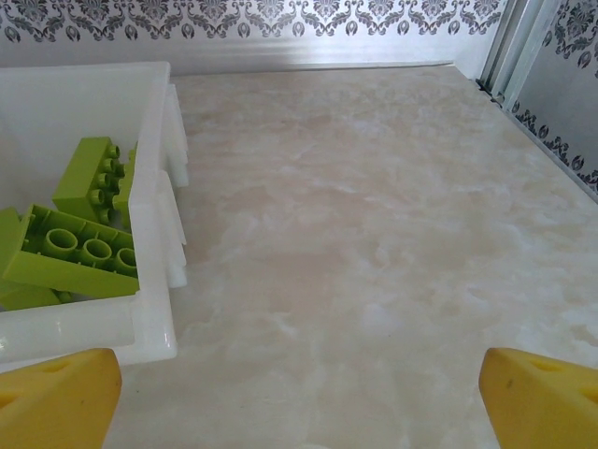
The lime-green plastic brick near x=67, y=253 has a depth from the camera of 0.167 m.
The lime green lego near x=17, y=296 has a depth from the camera of 0.168 m.
The sideways correction needed to align the end effector with the lime-green plastic brick near x=67, y=253 is 0.106 m left.
For the fingers to line up with the lime green lego near x=17, y=296, the hand should shift 0.131 m left.
